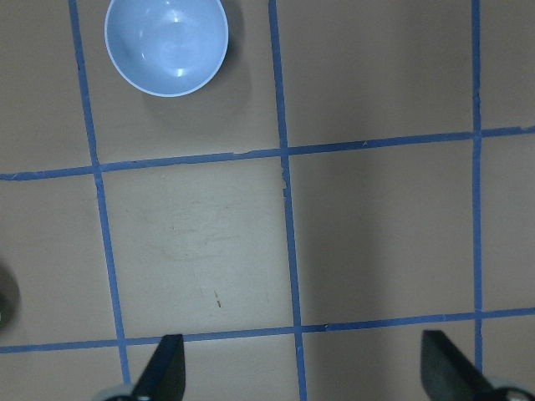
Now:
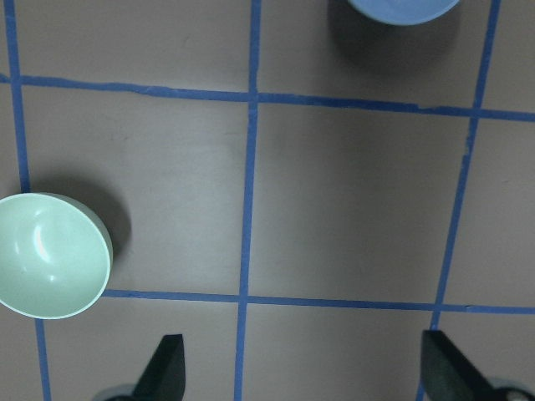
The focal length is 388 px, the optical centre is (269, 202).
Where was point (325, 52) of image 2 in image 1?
[146, 124]
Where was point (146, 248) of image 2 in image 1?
[33, 306]
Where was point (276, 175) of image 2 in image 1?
[128, 229]
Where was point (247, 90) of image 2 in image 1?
[90, 164]
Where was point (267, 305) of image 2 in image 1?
[144, 346]
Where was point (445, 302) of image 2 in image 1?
[303, 323]
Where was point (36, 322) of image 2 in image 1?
out of view
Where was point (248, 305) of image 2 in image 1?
[127, 347]
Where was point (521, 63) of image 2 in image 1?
[312, 105]
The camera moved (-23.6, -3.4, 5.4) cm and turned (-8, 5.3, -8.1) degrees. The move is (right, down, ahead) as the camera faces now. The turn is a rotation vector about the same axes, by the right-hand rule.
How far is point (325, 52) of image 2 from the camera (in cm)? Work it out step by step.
In image 1: (146, 124)
Lens distortion: small
With the camera's turn undone = (146, 124) rotated by (8, -5.3, 8.1) degrees = (116, 41)
Shift in x = 116 - 325 = -209 px
Pixels from centre = 116 - 269 = -153 px
Depth = (focal length × move right - pixels from centre × move ahead) / shift = (388 × (-23.6) - (-153) × 5.4) / (-209) = (-9156.8 - (-826.2)) / (-209) = -8330.6 / (-209) = 39.9 cm
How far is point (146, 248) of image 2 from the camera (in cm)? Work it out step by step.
In image 1: (33, 306)
Lens distortion: small
With the camera's turn undone = (33, 306) rotated by (8, -5.3, 8.1) degrees = (-22, 217)
Shift in x = -22 - 146 = -168 px
Pixels from centre = -22 - 269 = -291 px
Depth = (focal length × move right - pixels from centre × move ahead) / shift = (388 × (-23.6) - (-291) × 5.4) / (-168) = (-9156.8 - (-1571.4)) / (-168) = -7585.4 / (-168) = 45.2 cm
